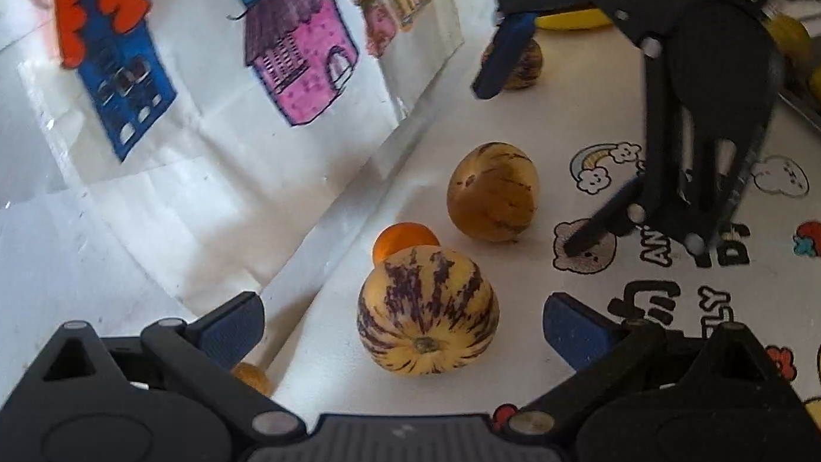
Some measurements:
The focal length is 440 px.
Would you mind estimating how wide the small round fruit at (495, 184) is?
a. 44 mm b. 95 mm
a.
How wide should I open the fingers to get around the purple-striped melon at (427, 309)?
a. 13 mm b. 26 mm c. 50 mm d. 7 mm
c.
